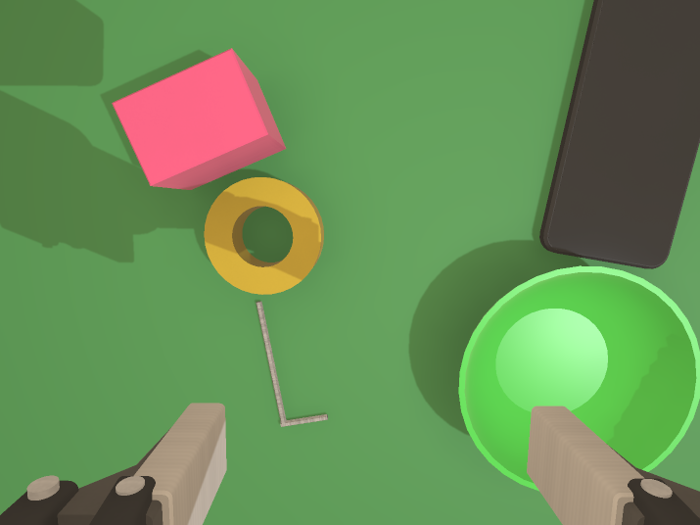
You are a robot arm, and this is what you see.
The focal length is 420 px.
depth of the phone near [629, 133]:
21.9 cm
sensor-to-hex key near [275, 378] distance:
24.6 cm
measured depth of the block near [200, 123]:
18.5 cm
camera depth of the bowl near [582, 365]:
24.0 cm
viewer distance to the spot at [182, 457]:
8.4 cm
